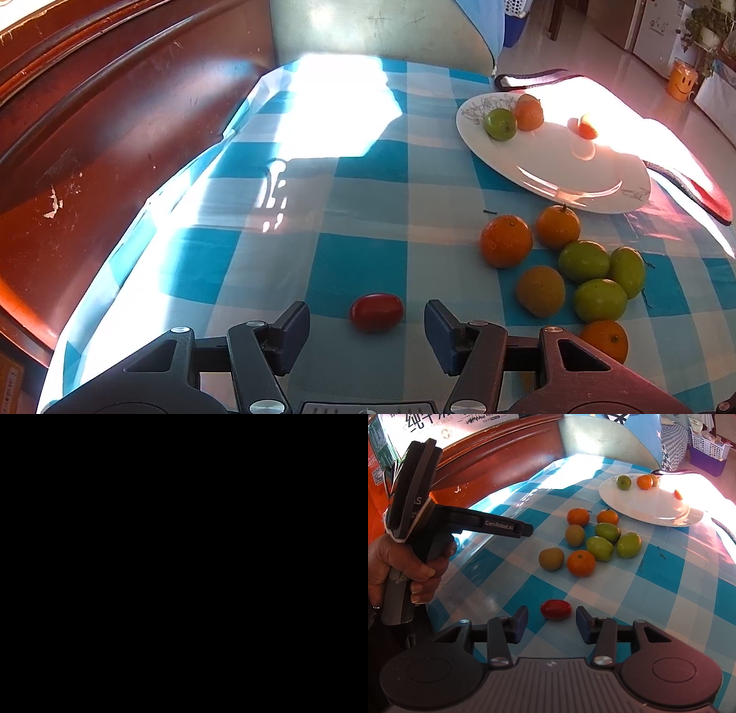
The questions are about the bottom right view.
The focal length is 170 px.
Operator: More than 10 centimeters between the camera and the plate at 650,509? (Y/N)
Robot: Y
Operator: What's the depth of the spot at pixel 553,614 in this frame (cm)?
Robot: 16.6 centimeters
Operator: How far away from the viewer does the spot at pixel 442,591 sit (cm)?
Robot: 23.6 centimeters
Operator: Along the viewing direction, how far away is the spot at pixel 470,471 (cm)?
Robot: 31.6 centimeters
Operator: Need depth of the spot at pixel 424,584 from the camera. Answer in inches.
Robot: 5.7 inches
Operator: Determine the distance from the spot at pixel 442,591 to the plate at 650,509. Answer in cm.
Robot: 36.1 centimeters
